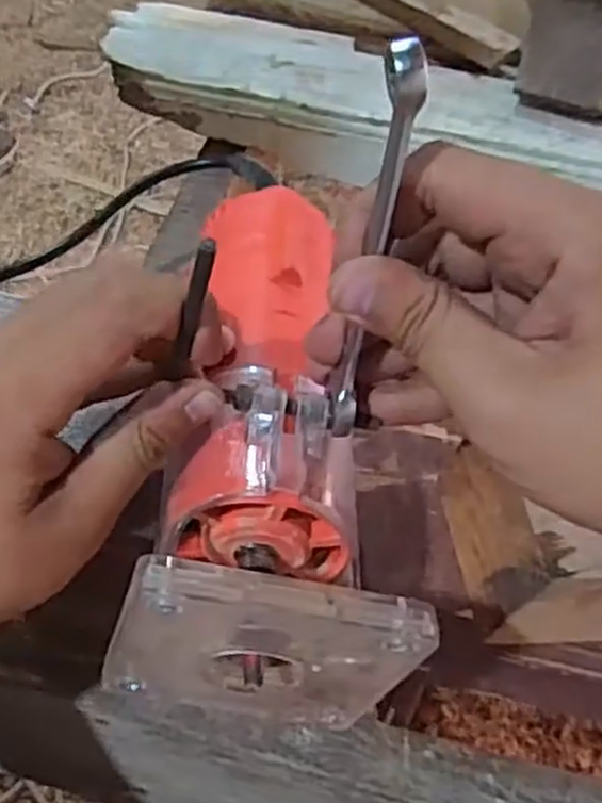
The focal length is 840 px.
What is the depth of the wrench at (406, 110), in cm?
24.0
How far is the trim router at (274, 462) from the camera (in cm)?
30.9
